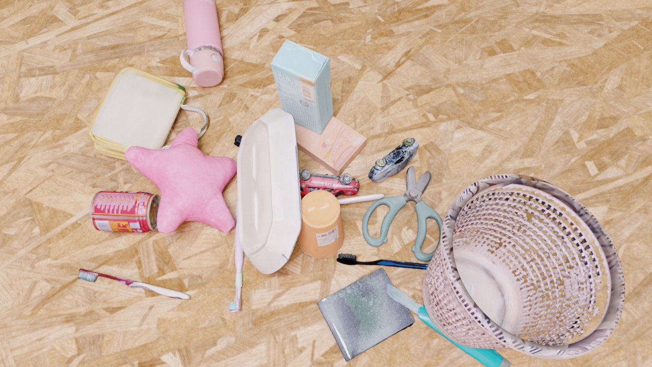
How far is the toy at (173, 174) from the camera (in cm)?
76.4
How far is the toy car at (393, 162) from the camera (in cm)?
79.9
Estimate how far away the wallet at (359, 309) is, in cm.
70.9
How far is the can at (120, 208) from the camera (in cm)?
75.7
